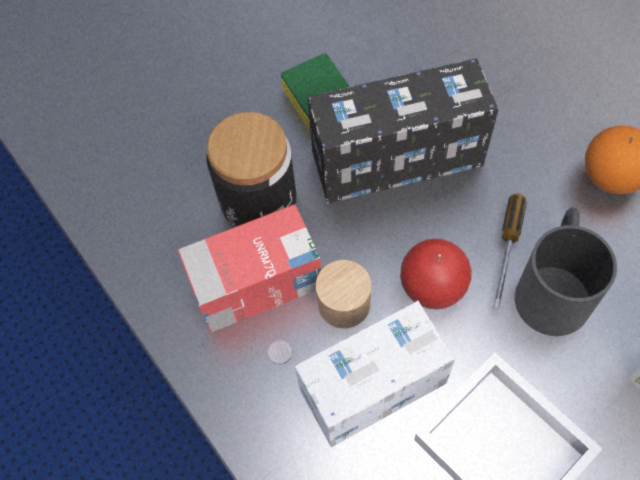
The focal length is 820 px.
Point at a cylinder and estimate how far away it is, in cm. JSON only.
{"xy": [343, 293], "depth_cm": 76.6}
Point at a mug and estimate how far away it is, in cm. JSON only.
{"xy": [567, 273], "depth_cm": 81.3}
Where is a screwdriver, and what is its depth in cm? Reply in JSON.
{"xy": [510, 236], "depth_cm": 82.0}
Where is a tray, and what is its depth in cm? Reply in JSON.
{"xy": [504, 431], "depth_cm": 74.8}
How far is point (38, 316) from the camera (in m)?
1.626
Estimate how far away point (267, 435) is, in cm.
75.7
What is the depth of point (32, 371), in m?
1.576
